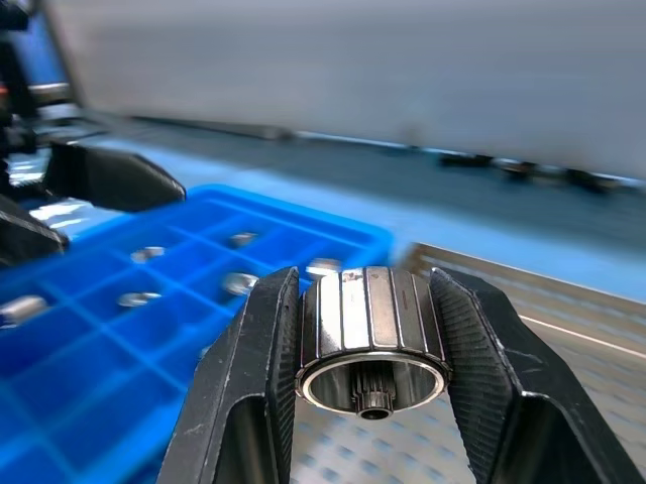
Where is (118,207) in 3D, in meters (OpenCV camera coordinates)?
(-0.095, -0.017, 0.189)

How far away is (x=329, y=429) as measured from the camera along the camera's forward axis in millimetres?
221

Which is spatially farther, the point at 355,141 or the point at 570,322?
the point at 355,141

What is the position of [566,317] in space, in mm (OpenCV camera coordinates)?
(179, 53, 281)

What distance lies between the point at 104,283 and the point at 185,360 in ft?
0.355

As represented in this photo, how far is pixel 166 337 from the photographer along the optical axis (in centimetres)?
25.9

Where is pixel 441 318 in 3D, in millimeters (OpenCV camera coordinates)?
(27, 16, 86)

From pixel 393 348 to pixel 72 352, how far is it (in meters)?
0.236

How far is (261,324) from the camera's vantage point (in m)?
0.069

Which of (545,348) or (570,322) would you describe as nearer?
(545,348)

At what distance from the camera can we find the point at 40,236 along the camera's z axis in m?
0.115

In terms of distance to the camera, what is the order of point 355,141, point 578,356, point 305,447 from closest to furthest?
point 305,447, point 578,356, point 355,141

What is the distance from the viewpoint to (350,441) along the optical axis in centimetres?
21.5

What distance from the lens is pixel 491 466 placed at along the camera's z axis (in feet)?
0.217

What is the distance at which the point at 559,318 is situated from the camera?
0.284 m

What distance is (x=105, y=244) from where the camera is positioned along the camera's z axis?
0.332m

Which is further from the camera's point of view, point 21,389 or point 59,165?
point 21,389

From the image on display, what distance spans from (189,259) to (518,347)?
0.308m

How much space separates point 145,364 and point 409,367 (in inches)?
7.64

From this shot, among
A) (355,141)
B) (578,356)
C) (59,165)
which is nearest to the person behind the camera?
(59,165)

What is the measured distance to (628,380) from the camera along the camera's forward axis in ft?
0.790

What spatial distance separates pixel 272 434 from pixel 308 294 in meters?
0.036

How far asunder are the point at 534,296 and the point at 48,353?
13.13 inches
